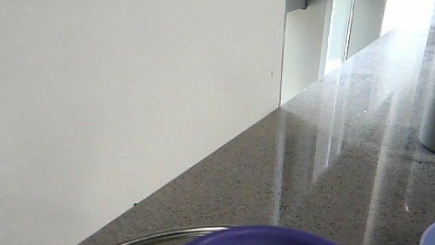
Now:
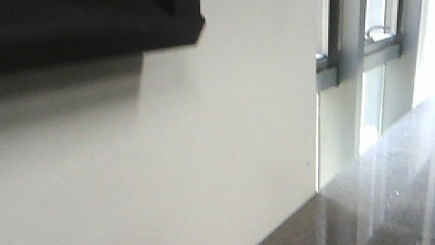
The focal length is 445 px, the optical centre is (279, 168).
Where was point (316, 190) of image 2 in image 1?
[278, 105]
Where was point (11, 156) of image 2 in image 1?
out of view
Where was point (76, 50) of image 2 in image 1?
out of view
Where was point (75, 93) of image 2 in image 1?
out of view
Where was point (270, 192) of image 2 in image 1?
[227, 96]
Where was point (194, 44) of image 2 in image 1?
out of view
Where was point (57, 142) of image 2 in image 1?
out of view
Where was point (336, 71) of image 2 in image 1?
out of view
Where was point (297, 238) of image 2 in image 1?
[256, 149]
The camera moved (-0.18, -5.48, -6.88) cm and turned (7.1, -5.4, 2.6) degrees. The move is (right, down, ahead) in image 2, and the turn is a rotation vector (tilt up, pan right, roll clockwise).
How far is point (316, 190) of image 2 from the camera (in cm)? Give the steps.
Same point in image 1: (278, 105)
Lens distortion: small
Corrected for the turn = (278, 105) rotated by (-7.1, 5.4, -2.6) degrees = (318, 160)
Disparity in y = 160 - 190 = -30 px
Pixels from centre = 160 - 168 = -8 px
Depth = (focal length * move down - pixels from centre * move ahead) / disparity = (445 * (-5.48) - (-8) * (-6.88)) / (-30) = (-2438.6 - 55.04) / (-30) = -2493.64 / (-30) = 83.1 cm
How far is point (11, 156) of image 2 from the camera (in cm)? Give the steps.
Same point in image 1: out of view, so can't triangulate
Estimated depth ~ 31.1 cm
